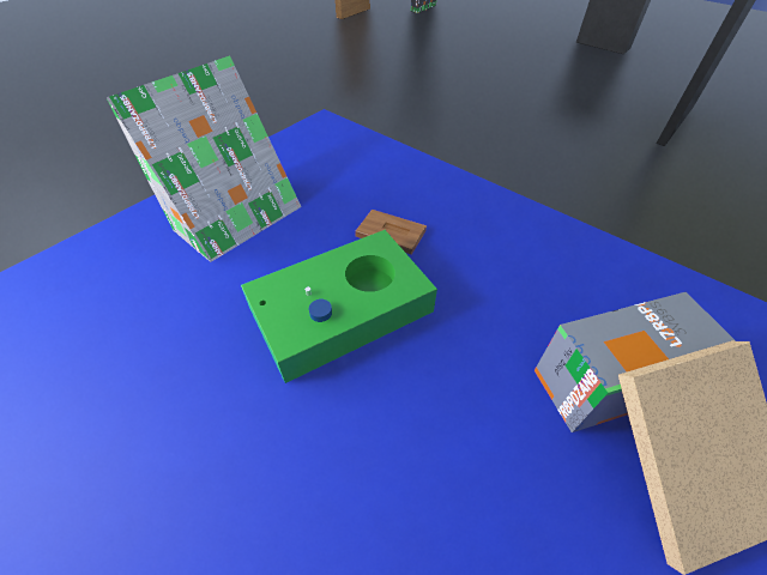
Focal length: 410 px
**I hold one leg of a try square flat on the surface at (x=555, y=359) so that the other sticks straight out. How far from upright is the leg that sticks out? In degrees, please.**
90

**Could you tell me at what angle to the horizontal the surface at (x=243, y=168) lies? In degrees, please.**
63

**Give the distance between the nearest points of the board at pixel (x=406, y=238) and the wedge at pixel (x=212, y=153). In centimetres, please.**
8.6

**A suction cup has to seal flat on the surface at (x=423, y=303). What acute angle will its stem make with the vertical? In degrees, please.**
90

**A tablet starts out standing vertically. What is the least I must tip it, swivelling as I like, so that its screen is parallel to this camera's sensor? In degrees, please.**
49

